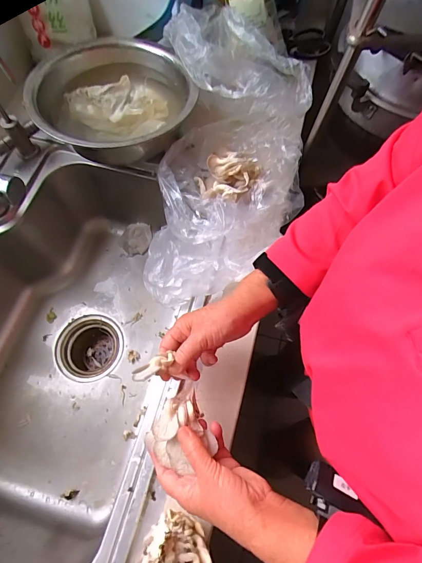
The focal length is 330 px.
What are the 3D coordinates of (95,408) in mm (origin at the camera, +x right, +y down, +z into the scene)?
(-224, 245, 633)

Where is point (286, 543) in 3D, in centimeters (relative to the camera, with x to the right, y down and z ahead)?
(6.4, 21.9, 27.4)

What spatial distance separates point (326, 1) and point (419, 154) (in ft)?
2.24

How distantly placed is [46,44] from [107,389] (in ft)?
2.23

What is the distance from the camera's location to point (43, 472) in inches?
23.27

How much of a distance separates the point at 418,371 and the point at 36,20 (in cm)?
80.2

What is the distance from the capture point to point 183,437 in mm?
347

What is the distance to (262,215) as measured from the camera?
19.81 inches

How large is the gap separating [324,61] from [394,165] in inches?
20.81

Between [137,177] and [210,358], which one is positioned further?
[137,177]

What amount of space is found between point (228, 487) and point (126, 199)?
0.56 meters

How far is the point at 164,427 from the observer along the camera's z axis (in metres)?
0.36

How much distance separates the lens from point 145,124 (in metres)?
0.58

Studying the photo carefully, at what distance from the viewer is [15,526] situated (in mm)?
523

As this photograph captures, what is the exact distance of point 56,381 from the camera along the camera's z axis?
2.153 ft

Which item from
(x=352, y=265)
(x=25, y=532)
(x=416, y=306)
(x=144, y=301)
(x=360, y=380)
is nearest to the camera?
(x=416, y=306)

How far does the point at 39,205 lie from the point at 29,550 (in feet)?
1.91

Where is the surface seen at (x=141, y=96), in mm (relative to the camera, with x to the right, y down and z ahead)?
(-125, -334, 590)

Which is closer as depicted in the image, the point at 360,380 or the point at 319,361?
the point at 360,380

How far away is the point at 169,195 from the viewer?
0.52m

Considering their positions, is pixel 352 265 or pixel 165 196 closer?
pixel 352 265

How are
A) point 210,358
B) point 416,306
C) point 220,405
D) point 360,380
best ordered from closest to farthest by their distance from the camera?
point 416,306 < point 360,380 < point 210,358 < point 220,405

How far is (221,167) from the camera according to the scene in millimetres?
530
